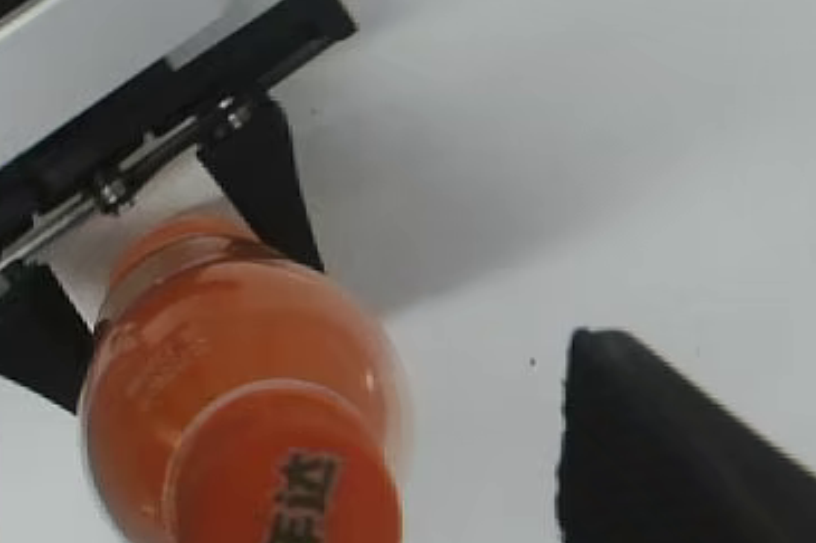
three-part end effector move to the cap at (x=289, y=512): 1 mm to the right; 16 mm down; 4 mm forward.
